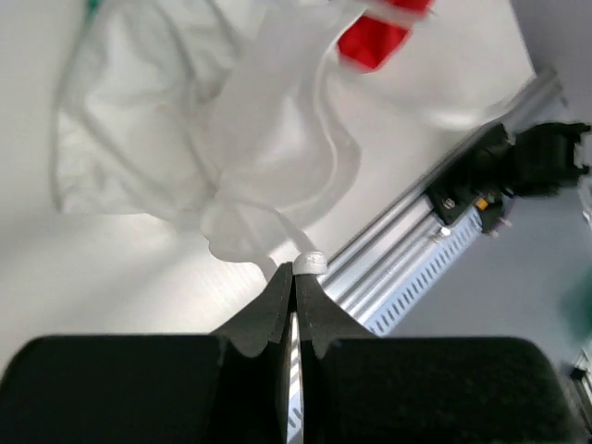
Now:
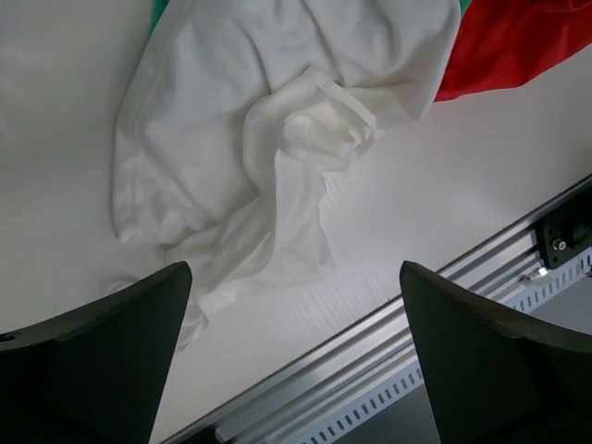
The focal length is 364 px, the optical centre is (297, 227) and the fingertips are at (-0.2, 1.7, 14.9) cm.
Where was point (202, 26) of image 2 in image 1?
[130, 13]
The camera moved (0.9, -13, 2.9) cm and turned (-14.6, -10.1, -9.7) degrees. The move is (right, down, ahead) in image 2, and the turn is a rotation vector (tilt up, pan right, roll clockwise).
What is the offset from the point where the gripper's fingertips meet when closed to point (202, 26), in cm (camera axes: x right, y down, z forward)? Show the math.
In image 1: (130, 13)
Lens distortion: small
Without the rotation = (130, 13) rotated by (14.6, 10.1, 9.7) degrees = (227, -143)
Disparity in y = -143 - 26 = -169 px
Pixels from centre = -143 - 227 = -370 px
Depth = (focal length * move down - pixels from centre * move ahead) / disparity = (364 * (-13) - (-370) * 2.9) / (-169) = (-4732 - (-1073)) / (-169) = -3659 / (-169) = 21.7 cm
Right of the camera ~ -5.8 cm
Down from the camera ~ -12.1 cm
Offset = (right, down, depth) - fingertips = (-5.8, -12.1, 21.7) - (-0.2, 1.7, 14.9) = (-5.6, -13.8, 6.8) cm
Would the fingertips close on that exact spot? no
